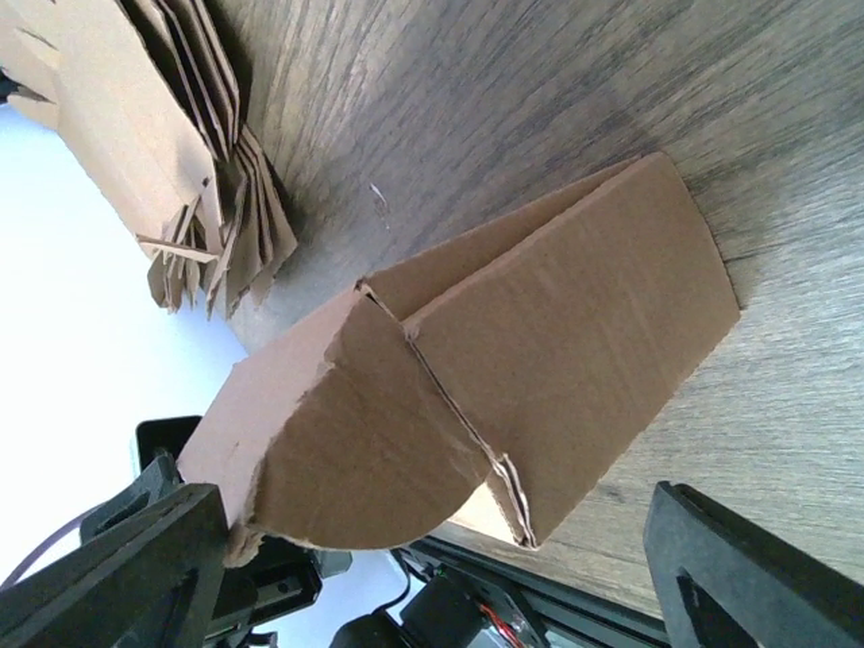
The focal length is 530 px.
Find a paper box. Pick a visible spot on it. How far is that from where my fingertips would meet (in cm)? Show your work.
Where the fingertips would meet: pixel (438, 514), depth ≈ 9.5 cm
Paper box: pixel (469, 388), depth ≈ 9.6 cm
Forward = object depth − fingertip depth = 9.6 − 9.5 = 0.1 cm
Right of the fingertips ≈ 0.6 cm
Down from the fingertips ≈ -2.3 cm
Straight-line distance = √(forward² + right² + down²) = √(0.1² + 0.6² + (-2.3)²) = 2.4 cm
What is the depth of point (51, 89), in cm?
61.5
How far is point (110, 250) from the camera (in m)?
0.71
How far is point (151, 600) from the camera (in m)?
0.07
